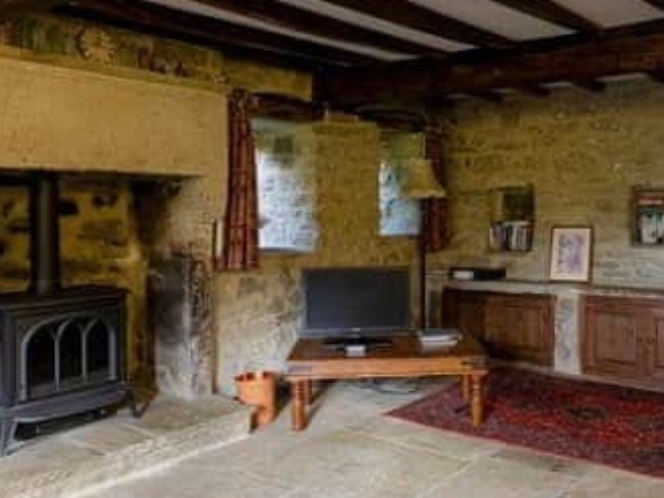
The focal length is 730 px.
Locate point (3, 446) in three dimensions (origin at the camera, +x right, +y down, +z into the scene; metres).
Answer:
(-1.49, 0.88, 3.57)

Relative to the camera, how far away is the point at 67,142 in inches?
141

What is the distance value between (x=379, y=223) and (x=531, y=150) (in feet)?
4.55

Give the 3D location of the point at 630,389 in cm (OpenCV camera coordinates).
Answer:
(211, 98, 520)

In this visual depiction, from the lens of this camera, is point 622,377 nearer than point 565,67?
No

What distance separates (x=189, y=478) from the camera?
12.1 feet

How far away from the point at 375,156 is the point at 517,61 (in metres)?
1.61

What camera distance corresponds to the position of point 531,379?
5.45 m

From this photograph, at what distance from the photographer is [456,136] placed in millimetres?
6343

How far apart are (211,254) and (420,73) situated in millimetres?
1805

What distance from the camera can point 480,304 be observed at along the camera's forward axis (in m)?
6.07

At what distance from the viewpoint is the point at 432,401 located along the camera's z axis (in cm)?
489

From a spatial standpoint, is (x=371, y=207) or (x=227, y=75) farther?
(x=371, y=207)

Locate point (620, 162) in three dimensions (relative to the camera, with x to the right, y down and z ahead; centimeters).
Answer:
(220, -66, 542)

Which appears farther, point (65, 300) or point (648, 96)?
point (648, 96)

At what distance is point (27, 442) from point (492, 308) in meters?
3.59

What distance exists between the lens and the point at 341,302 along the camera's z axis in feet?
15.4

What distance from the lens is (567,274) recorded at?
5.69 m

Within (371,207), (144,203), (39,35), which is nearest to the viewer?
(39,35)

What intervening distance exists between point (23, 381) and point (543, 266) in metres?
3.89

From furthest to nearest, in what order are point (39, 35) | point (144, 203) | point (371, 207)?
point (371, 207), point (144, 203), point (39, 35)

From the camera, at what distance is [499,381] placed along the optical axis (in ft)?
17.7

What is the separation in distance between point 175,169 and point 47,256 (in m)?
0.79
